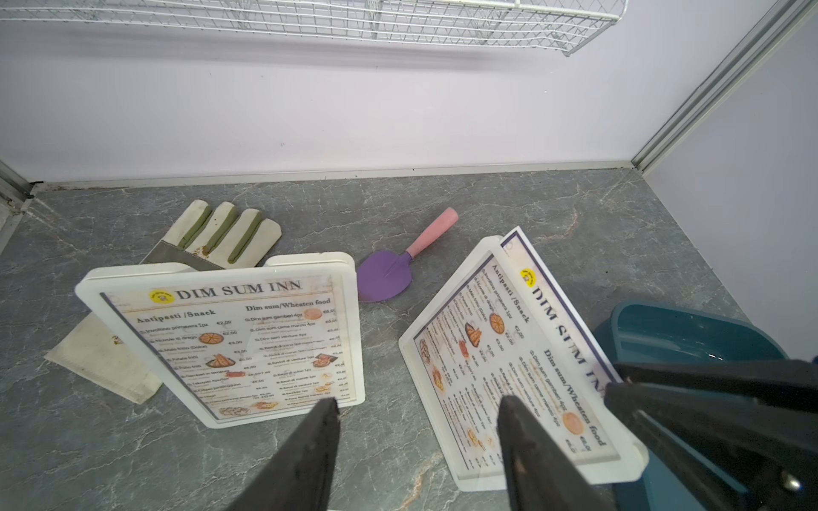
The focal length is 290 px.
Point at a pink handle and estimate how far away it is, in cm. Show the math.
Pixel: (447, 219)
Edge pixels: (408, 252), (455, 212)
Size in pixels = √((455 − 408)² + (252 − 212)²) = 62 px
Actual size ≈ 10.2 cm
Distance from the camera = focal length × actual size ÷ size in pixels = 290 × 10.2 ÷ 62 = 47.7 cm
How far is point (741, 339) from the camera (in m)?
0.408
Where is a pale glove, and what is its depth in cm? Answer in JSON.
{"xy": [211, 240], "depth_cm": 42.5}
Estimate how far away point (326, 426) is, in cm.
8.3
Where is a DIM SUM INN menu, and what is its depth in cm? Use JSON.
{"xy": [248, 337], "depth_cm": 23.0}
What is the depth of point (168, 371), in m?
0.237
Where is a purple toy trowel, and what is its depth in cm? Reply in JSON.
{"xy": [384, 275], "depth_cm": 43.6}
